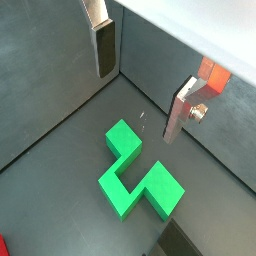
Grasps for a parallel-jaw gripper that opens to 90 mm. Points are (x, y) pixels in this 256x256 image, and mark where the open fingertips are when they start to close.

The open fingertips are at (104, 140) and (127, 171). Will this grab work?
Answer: Yes

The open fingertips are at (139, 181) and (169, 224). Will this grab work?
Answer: No

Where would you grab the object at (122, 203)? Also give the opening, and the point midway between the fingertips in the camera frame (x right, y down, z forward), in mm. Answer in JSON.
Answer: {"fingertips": [[104, 209], [126, 184]], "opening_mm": 51, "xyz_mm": [-16, 91, 281]}

